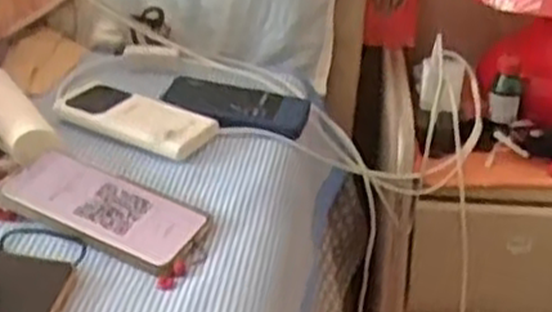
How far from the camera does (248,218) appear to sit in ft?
2.32

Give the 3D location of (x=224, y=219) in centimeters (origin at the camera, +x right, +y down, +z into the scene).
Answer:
(-4.2, 5.2, 68.6)

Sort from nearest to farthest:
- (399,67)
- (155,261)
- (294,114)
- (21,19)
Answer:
1. (155,261)
2. (294,114)
3. (21,19)
4. (399,67)

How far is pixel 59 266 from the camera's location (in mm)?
608

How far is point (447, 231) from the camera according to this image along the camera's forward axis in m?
0.94

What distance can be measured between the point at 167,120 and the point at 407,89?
403mm

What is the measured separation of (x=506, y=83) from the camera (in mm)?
1017

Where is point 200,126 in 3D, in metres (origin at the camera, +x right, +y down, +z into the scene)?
(-0.071, -0.027, 0.784)

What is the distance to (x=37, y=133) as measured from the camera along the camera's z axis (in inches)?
28.53

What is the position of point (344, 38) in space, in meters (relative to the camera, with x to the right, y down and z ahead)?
(0.091, -0.158, 1.116)

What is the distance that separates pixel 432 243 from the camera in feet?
3.11

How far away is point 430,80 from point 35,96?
1.512ft

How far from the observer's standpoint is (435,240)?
94.5 cm

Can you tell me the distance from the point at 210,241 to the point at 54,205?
12.5 cm

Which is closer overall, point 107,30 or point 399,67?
point 107,30

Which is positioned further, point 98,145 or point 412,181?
point 412,181

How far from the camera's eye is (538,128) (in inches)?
40.93

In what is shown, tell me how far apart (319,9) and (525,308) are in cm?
42.9

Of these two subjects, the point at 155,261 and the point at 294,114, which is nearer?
the point at 155,261

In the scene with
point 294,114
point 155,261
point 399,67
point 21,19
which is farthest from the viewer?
point 399,67

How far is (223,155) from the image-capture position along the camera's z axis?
76.8 cm

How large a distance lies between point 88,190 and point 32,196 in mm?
45

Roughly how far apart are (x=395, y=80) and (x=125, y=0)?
36.8 cm
